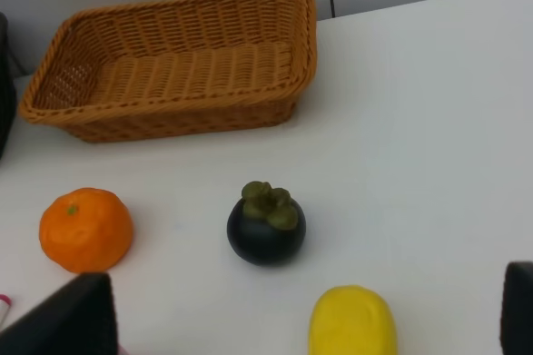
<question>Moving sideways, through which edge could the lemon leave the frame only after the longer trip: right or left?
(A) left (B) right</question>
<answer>(A) left</answer>
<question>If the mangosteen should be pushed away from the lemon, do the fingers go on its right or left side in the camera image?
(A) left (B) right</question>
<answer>(B) right</answer>
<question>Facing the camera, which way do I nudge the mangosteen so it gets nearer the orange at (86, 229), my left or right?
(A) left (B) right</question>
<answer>(B) right</answer>
